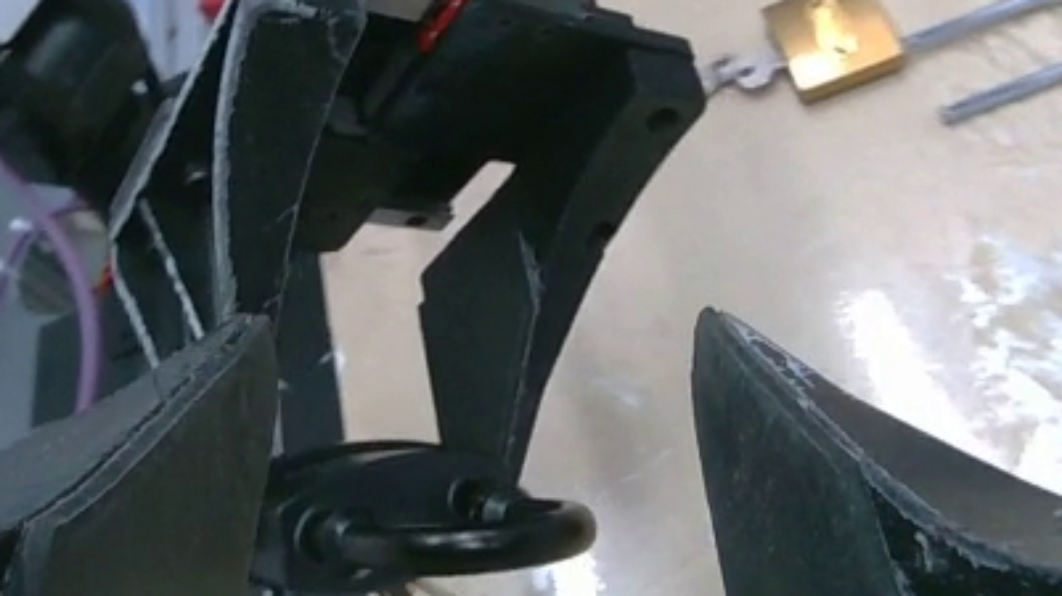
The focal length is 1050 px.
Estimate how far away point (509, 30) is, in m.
0.212
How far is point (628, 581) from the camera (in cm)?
36.5
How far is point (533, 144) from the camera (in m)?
0.244
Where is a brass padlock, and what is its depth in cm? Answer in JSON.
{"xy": [835, 35], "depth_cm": 45.4}
